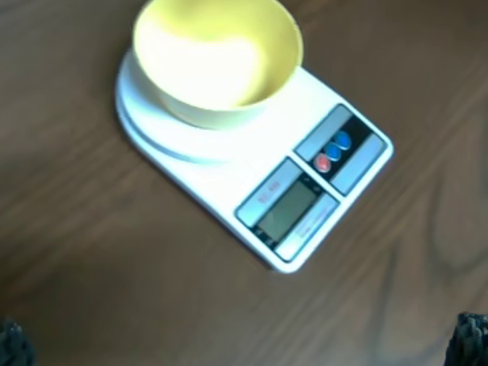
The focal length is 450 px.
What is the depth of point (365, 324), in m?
0.326
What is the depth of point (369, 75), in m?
0.428
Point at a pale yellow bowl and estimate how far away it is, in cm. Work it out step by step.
Position in the image: (218, 36)
Edge pixels: (157, 85), (282, 7)
Size in the image = √((282 - 157)² + (85 - 7)²) = 147 px
True size ≈ 11.2 cm
Depth = focal length × true size / size in the image = 450 × 11.2 / 147 = 34.3 cm
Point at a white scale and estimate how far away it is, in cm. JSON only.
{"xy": [278, 172], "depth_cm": 34.7}
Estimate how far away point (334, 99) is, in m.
0.383
